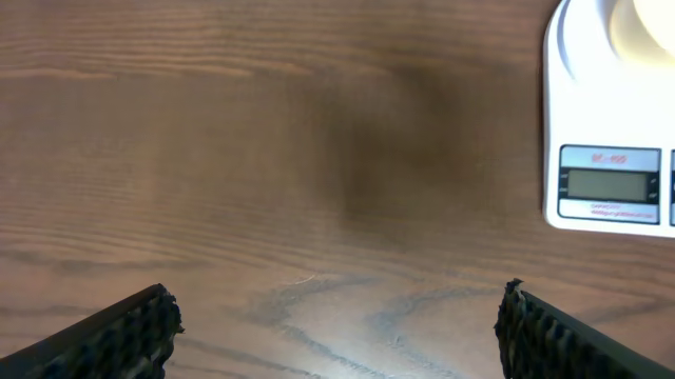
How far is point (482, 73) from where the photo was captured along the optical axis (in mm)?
295

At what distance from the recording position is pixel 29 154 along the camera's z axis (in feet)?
1.155

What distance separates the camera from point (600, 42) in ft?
0.806

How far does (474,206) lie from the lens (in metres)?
0.274

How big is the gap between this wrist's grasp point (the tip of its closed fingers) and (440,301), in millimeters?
194

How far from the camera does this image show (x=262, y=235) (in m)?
0.296

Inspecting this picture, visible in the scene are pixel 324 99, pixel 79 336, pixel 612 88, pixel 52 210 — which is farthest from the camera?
pixel 52 210

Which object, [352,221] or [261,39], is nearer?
[352,221]

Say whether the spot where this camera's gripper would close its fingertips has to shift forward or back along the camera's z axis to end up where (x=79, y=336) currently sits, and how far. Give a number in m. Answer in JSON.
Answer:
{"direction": "back", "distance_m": 0.030}

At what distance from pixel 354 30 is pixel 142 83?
0.221 m

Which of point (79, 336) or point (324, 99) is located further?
point (324, 99)

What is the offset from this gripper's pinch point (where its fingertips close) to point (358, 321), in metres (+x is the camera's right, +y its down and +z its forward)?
(0.015, 0.071, 0.175)

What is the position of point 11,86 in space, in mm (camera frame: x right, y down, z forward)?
(-362, -113, 374)

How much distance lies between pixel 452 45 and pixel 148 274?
0.341 metres

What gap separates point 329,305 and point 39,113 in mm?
367

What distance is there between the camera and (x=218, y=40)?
34.3cm

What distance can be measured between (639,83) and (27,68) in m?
0.575

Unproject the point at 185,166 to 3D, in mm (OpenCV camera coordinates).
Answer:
(-146, -22, 321)

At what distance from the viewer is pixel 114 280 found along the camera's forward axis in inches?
12.17

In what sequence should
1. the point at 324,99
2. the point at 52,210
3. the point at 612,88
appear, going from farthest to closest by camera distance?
1. the point at 52,210
2. the point at 324,99
3. the point at 612,88

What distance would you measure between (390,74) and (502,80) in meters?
0.095

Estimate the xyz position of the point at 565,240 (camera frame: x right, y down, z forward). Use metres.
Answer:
(0.172, 0.039, 0.258)

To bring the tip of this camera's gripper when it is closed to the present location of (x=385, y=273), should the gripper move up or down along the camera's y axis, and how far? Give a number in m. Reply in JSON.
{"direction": "down", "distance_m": 0.033}

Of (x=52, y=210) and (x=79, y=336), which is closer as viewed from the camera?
(x=79, y=336)

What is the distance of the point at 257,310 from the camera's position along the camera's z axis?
284 millimetres

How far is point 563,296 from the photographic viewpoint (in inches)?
9.90
